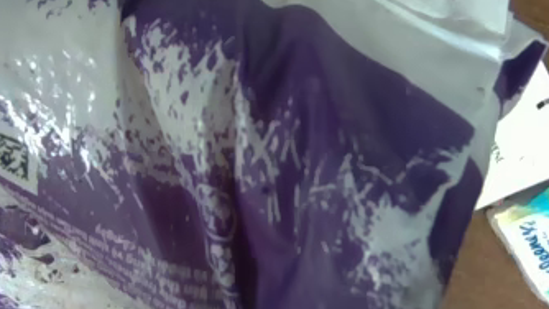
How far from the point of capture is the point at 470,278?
0.964 feet

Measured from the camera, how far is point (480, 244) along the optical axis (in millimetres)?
295

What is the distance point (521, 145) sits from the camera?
25.6 centimetres

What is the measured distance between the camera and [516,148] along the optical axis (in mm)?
256

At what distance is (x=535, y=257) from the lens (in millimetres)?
261

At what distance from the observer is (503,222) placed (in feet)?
0.871

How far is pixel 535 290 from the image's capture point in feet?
0.885

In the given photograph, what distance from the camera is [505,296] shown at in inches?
11.38

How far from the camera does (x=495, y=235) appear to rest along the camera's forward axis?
29.4cm
